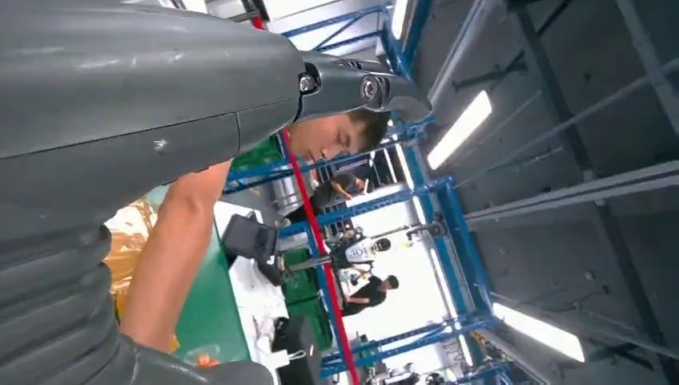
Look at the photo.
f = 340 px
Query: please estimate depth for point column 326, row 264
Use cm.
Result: I'd say 238.9cm.
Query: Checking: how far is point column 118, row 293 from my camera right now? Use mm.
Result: Maybe 515mm.
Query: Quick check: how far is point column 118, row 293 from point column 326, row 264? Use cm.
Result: My estimate is 191.5cm.
